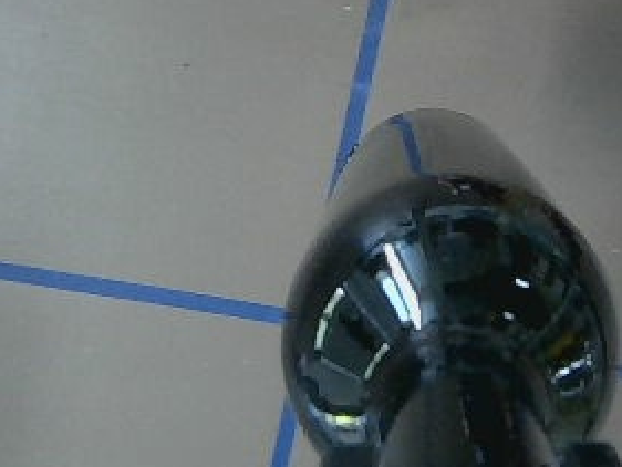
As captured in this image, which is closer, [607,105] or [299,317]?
[299,317]

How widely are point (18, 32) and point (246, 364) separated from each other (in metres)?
0.219

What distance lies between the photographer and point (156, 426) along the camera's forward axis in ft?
1.984

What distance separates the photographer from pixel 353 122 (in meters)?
0.547

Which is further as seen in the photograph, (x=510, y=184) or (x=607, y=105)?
(x=607, y=105)

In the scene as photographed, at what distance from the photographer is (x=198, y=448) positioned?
0.609 m

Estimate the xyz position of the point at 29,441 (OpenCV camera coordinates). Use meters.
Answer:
(-0.157, 0.116, 0.608)

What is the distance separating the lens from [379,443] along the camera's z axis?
167 mm

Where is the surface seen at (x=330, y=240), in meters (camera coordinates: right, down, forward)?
(0.004, 0.001, 0.219)

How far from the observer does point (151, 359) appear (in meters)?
0.592

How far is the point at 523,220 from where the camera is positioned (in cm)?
20.8

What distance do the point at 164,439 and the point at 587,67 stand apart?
31.7cm

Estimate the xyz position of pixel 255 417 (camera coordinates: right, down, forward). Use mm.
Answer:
(-31, 104, 603)

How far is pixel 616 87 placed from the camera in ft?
1.771

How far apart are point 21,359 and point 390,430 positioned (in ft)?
1.513

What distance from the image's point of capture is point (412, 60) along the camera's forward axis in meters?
0.537

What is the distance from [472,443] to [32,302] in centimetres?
46.9

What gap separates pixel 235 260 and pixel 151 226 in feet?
0.160

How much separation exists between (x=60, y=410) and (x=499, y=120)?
29.4 centimetres

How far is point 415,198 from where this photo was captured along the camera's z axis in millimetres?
215
